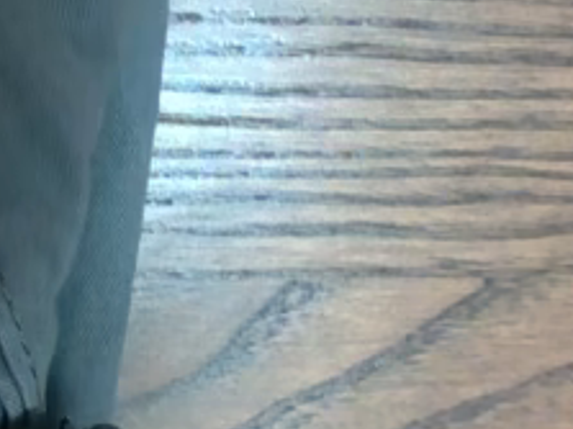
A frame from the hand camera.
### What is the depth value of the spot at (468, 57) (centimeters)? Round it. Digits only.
14

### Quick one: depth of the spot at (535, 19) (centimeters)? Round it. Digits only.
15

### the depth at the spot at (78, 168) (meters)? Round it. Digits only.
0.12

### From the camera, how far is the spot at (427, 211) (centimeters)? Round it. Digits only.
14

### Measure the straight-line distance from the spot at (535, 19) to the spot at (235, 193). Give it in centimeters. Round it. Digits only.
6

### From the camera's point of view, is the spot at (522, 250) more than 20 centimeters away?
No

